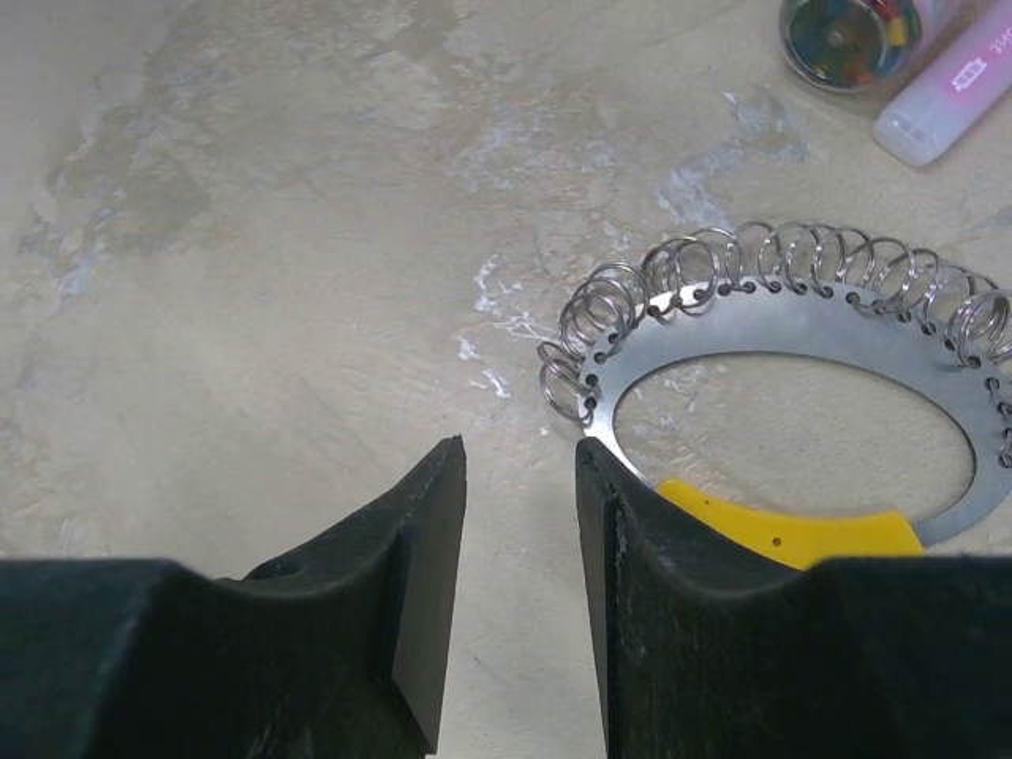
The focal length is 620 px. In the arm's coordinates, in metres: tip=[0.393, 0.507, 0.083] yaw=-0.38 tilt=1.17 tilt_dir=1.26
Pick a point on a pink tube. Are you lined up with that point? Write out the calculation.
Pink tube: pixel (949, 95)
Where the gripper would land, going straight down: (542, 483)
Gap right in the picture ≈ 0.137 m
Gap up in the picture ≈ 0.119 m
Picture right, in the arm's axes = (cos(yaw), sin(yaw)) = (cos(-0.38), sin(-0.38)) = (0.929, -0.371)
Picture up, in the arm's axes = (-sin(yaw), cos(yaw)) = (0.371, 0.929)
Move = gap right * picture right + gap up * picture up = 0.137 * (0.929, -0.371) + 0.119 * (0.371, 0.929) = (0.171, 0.060) m
Goal = tip + move = (0.393, 0.507) + (0.171, 0.060) = (0.564, 0.567) m
Length of the move = sqrt(0.171^2 + 0.060^2) = 0.181 m
Lined up (within 0.02 m)? 0.181 >= 0.02, so no
